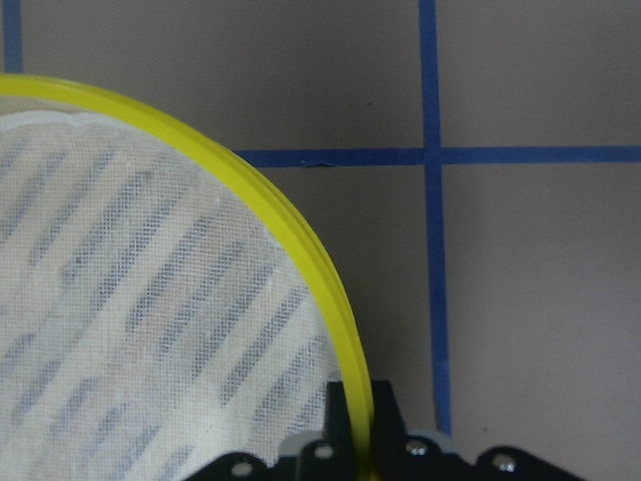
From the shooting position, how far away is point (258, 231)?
0.153 m

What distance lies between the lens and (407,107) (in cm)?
26.7

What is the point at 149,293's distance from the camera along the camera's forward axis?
16.1 centimetres

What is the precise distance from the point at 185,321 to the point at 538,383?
21.4cm

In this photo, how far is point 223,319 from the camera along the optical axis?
15.9cm

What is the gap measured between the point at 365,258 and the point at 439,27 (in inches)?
5.54

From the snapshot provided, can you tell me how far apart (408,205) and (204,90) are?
0.133 m

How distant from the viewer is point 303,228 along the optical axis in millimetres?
130

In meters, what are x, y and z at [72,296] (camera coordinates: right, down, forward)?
(-0.089, 0.021, 0.162)

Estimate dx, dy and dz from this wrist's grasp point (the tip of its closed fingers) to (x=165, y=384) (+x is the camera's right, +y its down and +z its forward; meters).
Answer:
(-0.068, -0.008, 0.004)

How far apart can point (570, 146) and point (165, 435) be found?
0.260 meters

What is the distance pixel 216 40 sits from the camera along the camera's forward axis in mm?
262

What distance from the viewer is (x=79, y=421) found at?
0.165m

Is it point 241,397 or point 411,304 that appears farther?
point 411,304

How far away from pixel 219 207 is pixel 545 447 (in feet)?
0.799

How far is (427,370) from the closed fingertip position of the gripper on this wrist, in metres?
0.120

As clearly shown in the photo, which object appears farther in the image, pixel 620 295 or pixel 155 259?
pixel 620 295

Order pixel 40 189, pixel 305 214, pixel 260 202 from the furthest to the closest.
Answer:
1. pixel 305 214
2. pixel 40 189
3. pixel 260 202

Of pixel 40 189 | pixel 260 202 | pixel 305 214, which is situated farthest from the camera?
pixel 305 214

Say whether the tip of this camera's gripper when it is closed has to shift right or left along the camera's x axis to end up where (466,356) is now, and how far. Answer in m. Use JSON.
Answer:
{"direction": "right", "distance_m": 0.071}

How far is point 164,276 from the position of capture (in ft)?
0.524

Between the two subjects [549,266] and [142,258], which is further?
[549,266]

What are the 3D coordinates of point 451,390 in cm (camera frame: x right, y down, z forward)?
(7.2, 8.9, 26.9)

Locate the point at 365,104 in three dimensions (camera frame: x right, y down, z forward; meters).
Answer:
(0.022, -0.076, 0.266)

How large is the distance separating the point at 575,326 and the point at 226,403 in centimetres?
21.5

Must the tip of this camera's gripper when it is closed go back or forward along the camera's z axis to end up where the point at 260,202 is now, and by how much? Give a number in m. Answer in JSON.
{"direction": "back", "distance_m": 0.037}

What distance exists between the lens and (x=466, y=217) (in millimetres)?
270
